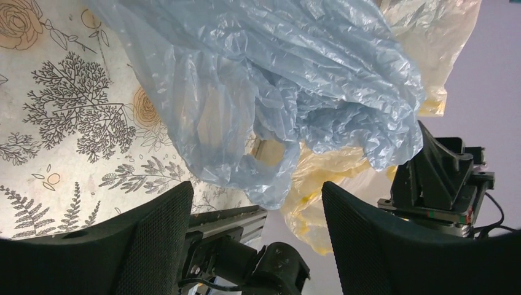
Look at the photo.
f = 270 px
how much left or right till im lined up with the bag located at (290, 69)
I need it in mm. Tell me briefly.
19 mm to the right, approximately.
